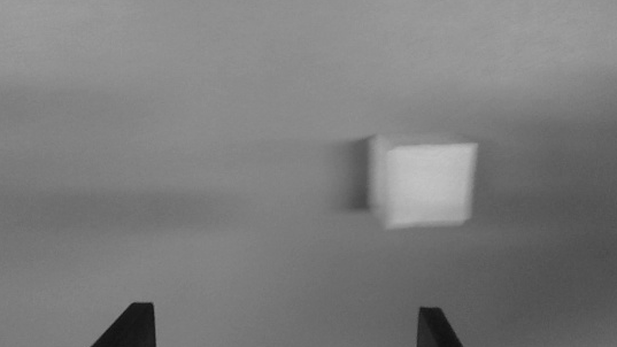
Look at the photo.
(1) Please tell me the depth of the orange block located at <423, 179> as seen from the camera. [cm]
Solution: 32cm
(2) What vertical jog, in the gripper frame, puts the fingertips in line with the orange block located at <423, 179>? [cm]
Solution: up 4cm
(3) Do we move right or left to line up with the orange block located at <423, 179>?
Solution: right
